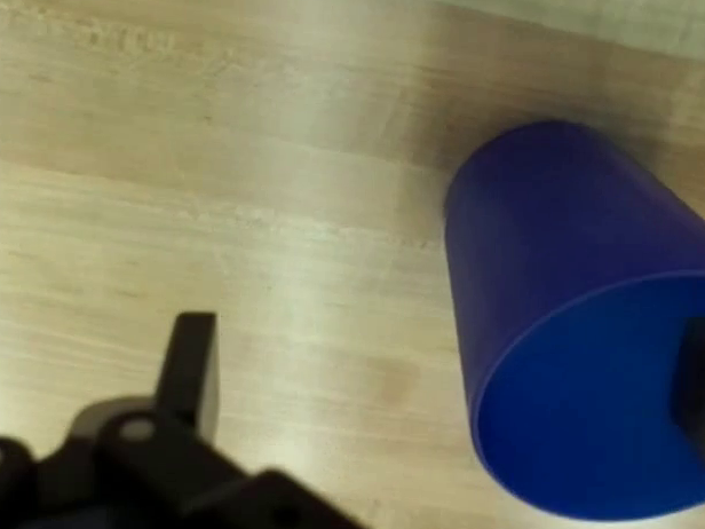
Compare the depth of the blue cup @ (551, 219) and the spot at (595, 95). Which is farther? The spot at (595, 95), it's more distant.
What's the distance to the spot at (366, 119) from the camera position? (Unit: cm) 26.2 cm.
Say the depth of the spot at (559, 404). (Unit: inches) Depth: 9.4 in.
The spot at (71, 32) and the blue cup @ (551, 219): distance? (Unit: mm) ~145 mm
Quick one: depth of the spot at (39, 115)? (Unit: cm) 25.3 cm, roughly.
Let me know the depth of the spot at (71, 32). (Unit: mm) Approximately 239 mm.
